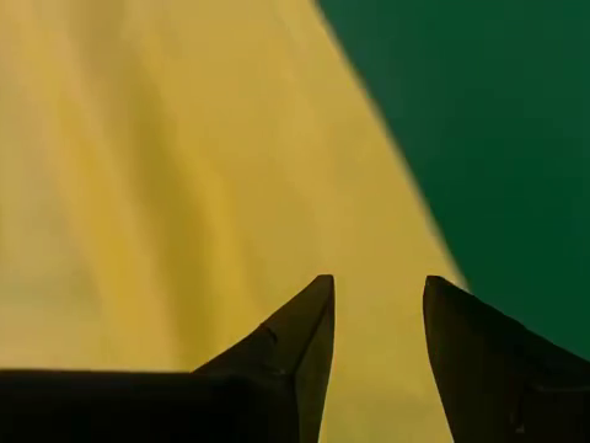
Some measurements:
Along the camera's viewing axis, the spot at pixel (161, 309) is 231 mm out.
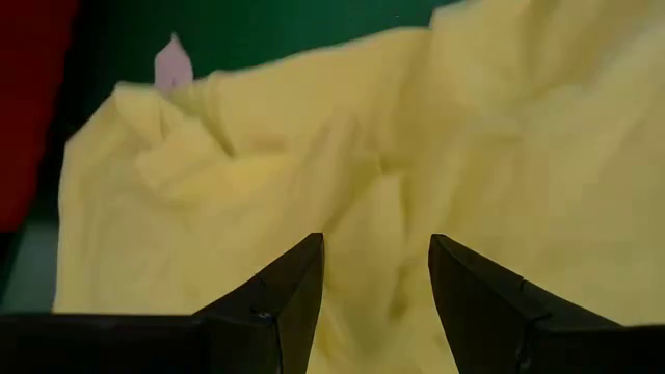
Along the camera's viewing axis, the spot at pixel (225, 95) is 218 mm out.
